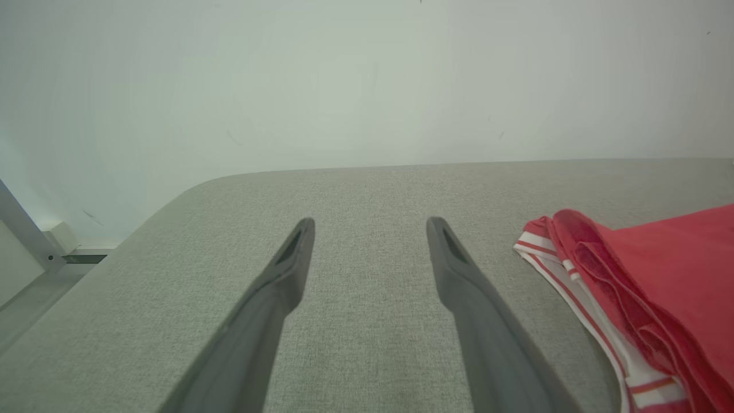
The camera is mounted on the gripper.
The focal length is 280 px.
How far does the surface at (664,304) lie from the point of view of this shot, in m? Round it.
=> 0.17 m.
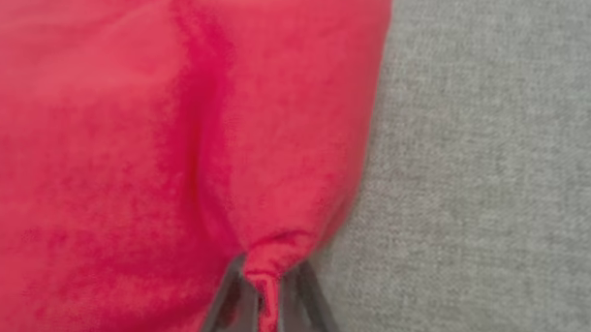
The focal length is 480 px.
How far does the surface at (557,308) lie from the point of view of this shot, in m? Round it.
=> 0.09 m.
